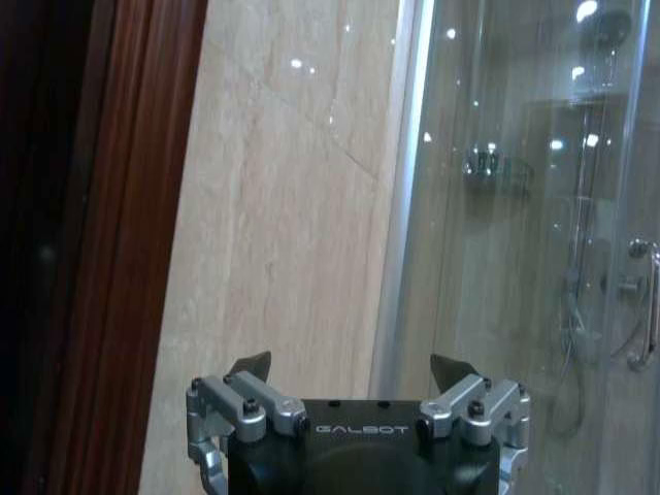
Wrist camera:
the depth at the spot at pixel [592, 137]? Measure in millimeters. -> approximately 551 mm
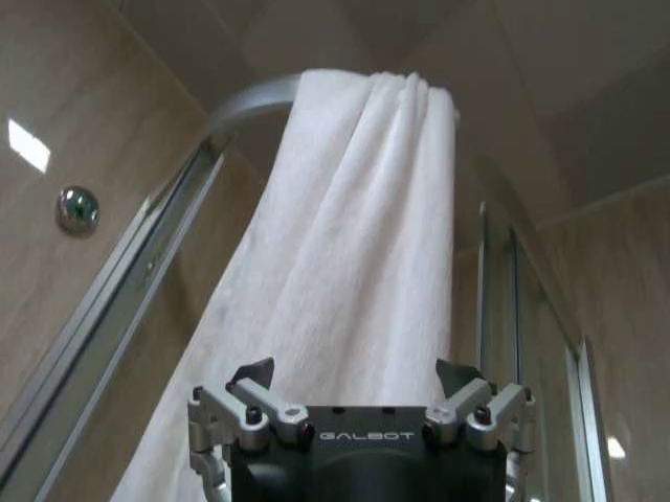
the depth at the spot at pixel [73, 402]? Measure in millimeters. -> approximately 453 mm
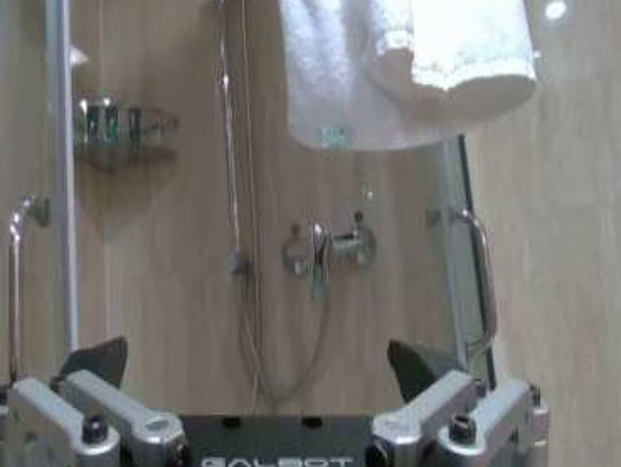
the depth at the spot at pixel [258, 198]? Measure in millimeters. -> approximately 1220 mm
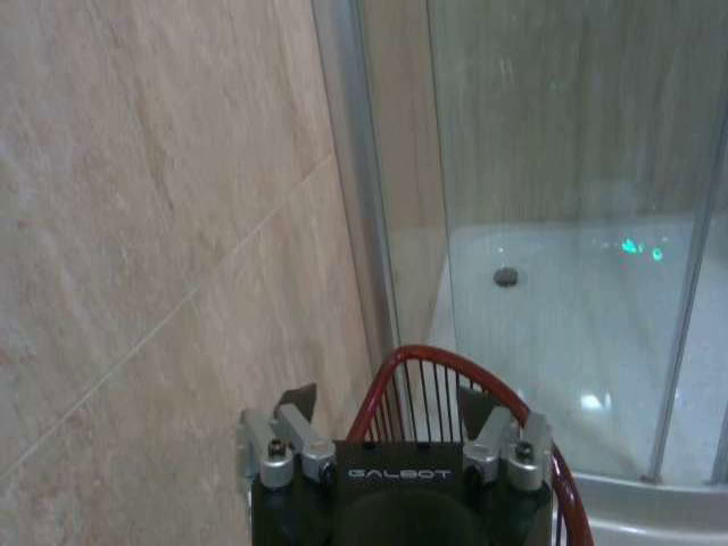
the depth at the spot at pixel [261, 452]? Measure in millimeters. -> approximately 124 mm
